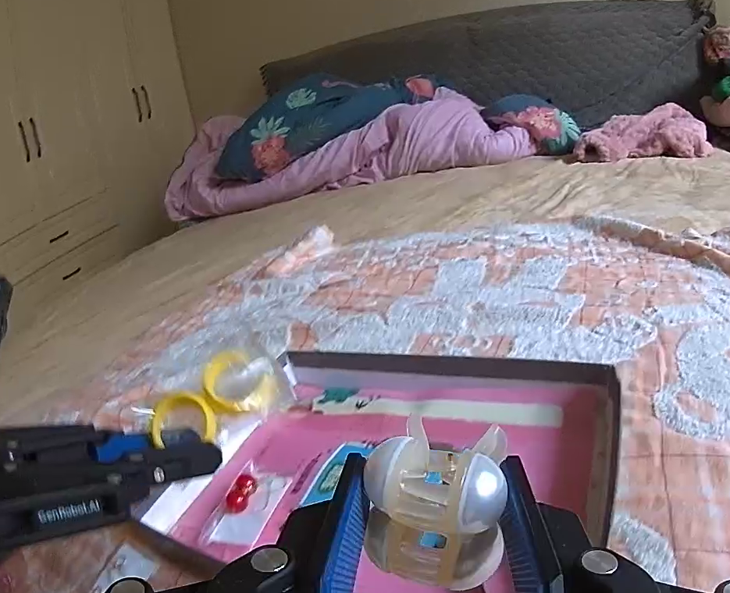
**i need the depth for the spot at pixel <214, 37>
Reply in plain English.**
The distance between the lens and the spot at pixel <214, 37> is 2.50 meters.

**What distance is the spot at pixel <312, 1> from the camera at? Reply in plain English.**
The estimated depth of the spot at pixel <312, 1> from the camera is 2.19 meters.

**Give me the depth of the spot at pixel <400, 86>. Reply in plain English.**
The distance from the camera to the spot at pixel <400, 86> is 1.76 meters.

**How far does the camera sit from the spot at pixel <525, 8>? Reply in plain English.**
Seen from the camera, the spot at pixel <525, 8> lies at a depth of 1.75 meters.

**What is the direct line distance between the spot at pixel <525, 8> and the spot at pixel <312, 1>? Reply in plain English.**
Between the spot at pixel <525, 8> and the spot at pixel <312, 1>, the distance is 1.10 meters.

**Please determine how far apart the spot at pixel <400, 86> and the spot at pixel <170, 493> are. Reply in plain English.**
The 3D distance between the spot at pixel <400, 86> and the spot at pixel <170, 493> comes to 1.75 meters.

**Find the depth of the spot at pixel <170, 493>. Reply in plain English.**
Relative to the camera, the spot at pixel <170, 493> sits at a depth of 0.32 meters.

**Tell me how far into the scene the spot at pixel <503, 157> sits, measured from the camera. Reply in plain English.**
From where the picture was taken, the spot at pixel <503, 157> is about 1.40 meters away.

